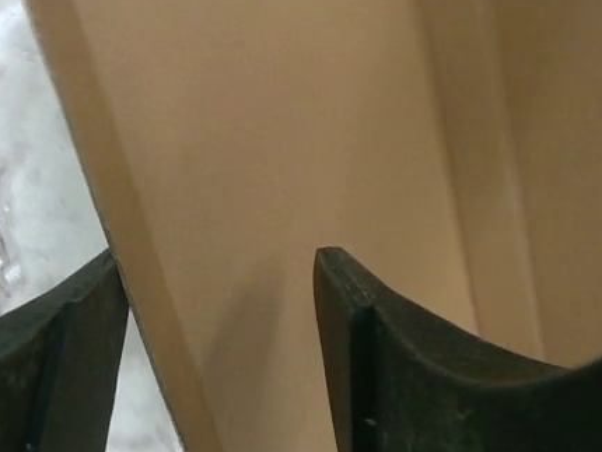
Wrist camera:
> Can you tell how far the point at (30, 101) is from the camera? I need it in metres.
0.227 m
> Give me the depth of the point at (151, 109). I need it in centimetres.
19.2 cm
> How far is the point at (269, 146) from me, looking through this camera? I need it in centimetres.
21.6 cm
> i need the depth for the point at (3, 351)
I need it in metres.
0.076 m
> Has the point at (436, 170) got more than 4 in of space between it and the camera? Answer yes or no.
Yes
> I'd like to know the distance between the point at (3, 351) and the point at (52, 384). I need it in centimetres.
1.2 cm
